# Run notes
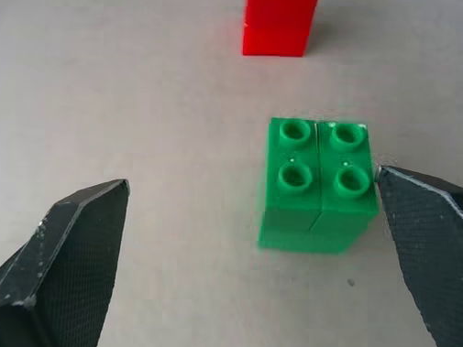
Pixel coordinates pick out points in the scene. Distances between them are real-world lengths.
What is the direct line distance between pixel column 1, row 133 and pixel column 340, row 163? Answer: 13.1 cm.
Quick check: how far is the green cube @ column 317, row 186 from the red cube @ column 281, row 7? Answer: 9.2 cm.
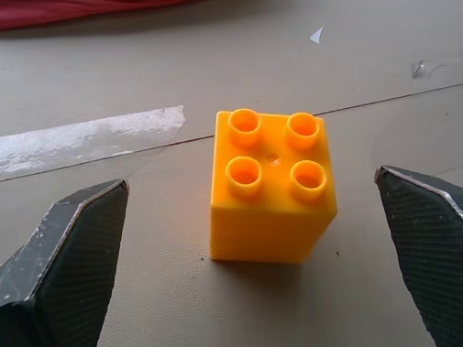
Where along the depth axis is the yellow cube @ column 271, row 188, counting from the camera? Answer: 9.1 cm.
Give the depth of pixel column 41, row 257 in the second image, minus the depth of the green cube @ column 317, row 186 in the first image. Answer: -4.1 cm.
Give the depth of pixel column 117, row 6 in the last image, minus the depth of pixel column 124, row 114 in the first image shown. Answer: 2.3 cm.
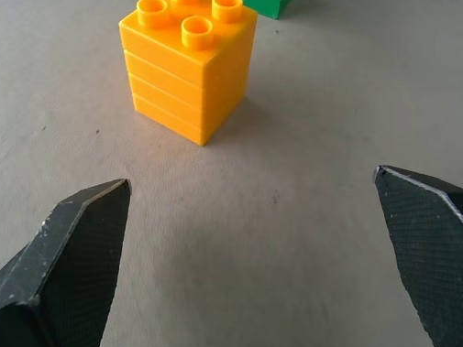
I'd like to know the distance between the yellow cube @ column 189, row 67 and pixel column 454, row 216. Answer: 8.0 cm.
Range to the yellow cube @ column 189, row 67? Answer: 11.0 cm.
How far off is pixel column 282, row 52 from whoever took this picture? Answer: 16.2 cm.
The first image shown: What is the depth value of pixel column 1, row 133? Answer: 14.3 cm.
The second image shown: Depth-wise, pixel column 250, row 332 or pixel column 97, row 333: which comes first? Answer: Pixel column 97, row 333.
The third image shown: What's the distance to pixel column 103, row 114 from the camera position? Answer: 13.8 cm.
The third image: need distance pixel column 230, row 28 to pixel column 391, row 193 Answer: 7.0 cm.
